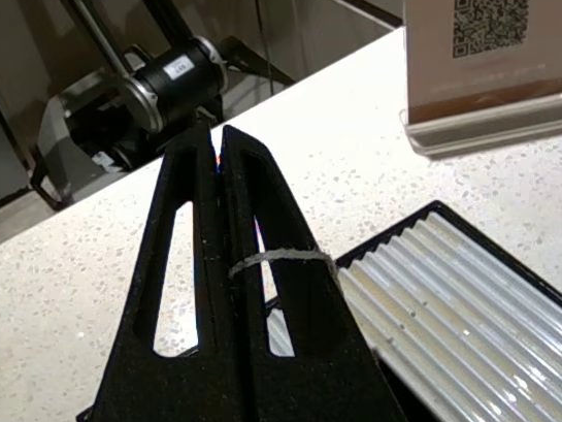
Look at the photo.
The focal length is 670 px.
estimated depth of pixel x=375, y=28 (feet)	4
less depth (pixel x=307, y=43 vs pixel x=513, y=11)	pixel x=513, y=11
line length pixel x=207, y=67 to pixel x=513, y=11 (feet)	3
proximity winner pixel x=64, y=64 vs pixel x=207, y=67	pixel x=207, y=67
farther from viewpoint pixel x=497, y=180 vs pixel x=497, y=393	pixel x=497, y=180
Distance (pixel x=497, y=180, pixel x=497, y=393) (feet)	1
